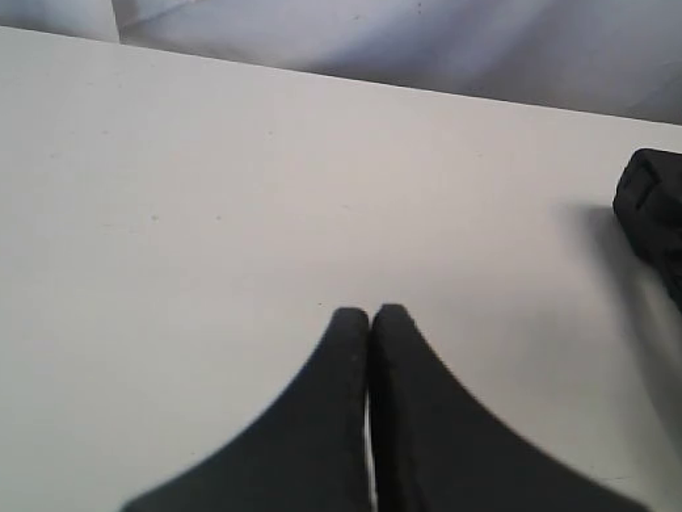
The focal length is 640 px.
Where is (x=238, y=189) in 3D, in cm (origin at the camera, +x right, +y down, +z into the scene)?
(-7.7, -4.9, 48.2)

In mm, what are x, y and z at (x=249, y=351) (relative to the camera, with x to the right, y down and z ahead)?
(-49, 51, 359)

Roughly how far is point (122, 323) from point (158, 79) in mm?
331

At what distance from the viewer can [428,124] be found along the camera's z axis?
60.0cm

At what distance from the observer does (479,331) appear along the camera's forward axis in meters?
0.386

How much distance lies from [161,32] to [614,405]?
643 millimetres

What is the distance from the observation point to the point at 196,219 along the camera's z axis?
1.469 feet

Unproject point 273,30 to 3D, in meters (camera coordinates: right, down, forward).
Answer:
(-0.078, -0.261, 0.736)

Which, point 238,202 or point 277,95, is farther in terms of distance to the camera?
point 277,95

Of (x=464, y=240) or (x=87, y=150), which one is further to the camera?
(x=87, y=150)

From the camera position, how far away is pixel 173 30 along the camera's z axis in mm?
756

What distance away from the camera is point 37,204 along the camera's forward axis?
447 millimetres

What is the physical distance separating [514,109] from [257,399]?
1.449ft

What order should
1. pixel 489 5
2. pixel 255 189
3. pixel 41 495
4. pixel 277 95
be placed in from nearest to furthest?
1. pixel 41 495
2. pixel 255 189
3. pixel 277 95
4. pixel 489 5

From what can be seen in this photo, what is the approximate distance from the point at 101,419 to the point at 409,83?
1.842ft

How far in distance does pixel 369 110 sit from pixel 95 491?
0.420m

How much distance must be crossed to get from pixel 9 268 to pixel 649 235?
1.348 ft

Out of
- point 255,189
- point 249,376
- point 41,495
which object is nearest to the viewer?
point 41,495

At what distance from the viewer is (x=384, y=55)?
74.3 centimetres

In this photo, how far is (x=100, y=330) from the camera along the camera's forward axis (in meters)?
0.363

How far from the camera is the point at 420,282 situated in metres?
0.417

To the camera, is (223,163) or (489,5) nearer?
(223,163)

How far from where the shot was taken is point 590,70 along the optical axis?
738 mm
